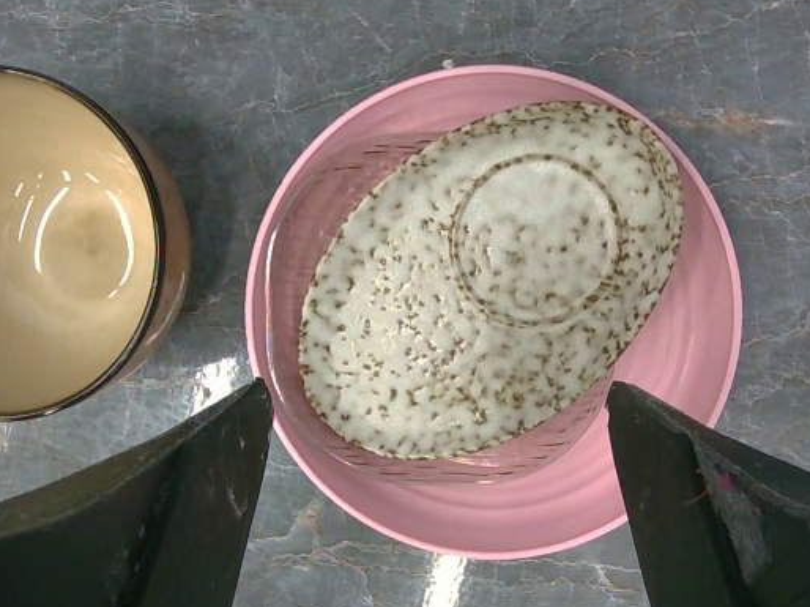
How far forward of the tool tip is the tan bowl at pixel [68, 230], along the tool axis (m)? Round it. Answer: Still 0.13m.
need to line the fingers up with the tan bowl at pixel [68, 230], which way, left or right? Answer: left
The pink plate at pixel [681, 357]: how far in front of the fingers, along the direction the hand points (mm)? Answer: 74mm from the fingertips.
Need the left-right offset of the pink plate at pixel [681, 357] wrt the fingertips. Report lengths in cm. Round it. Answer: Around 10cm to the right.
